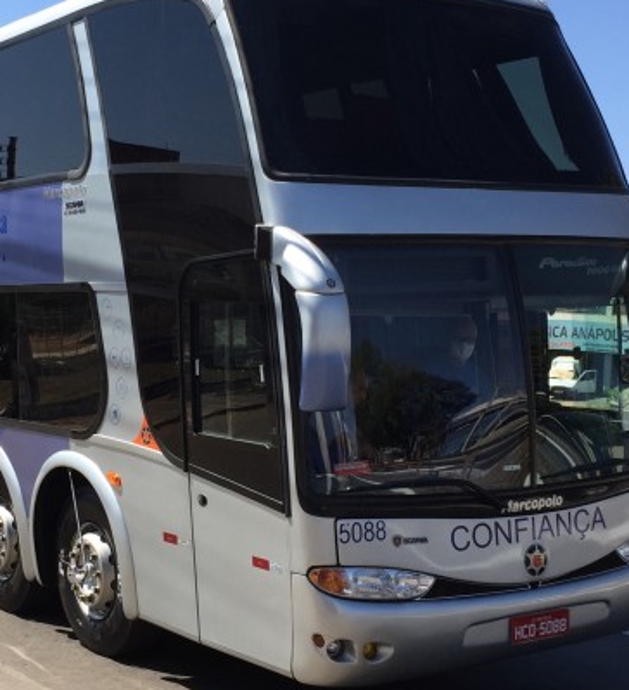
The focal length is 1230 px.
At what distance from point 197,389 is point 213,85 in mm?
1544

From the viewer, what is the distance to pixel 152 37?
6.71 meters

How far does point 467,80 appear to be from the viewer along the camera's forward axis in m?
6.47

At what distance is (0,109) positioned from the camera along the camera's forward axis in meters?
8.33

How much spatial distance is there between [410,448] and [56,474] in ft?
9.64

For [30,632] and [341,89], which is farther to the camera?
[30,632]

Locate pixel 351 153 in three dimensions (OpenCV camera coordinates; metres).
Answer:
(0.18, -0.93, 5.94)

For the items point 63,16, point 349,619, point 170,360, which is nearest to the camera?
point 349,619

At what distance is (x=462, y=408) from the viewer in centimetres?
583

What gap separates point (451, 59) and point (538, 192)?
84cm

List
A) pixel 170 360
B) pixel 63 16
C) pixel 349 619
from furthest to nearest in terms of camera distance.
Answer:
pixel 63 16 → pixel 170 360 → pixel 349 619

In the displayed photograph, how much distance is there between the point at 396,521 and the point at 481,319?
42.9 inches

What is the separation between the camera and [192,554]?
6.37m

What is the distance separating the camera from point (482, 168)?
626 cm

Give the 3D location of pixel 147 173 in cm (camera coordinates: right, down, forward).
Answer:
(-91, -94, 669)

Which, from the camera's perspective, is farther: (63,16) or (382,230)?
(63,16)

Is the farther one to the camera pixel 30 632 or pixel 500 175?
pixel 30 632

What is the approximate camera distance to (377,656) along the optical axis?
557cm

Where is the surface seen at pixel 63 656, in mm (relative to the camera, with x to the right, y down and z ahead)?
(-1528, 1890, 7432)

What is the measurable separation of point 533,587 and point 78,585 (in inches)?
115

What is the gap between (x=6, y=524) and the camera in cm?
831

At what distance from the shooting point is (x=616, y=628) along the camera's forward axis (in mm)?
6326

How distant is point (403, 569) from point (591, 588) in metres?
1.12
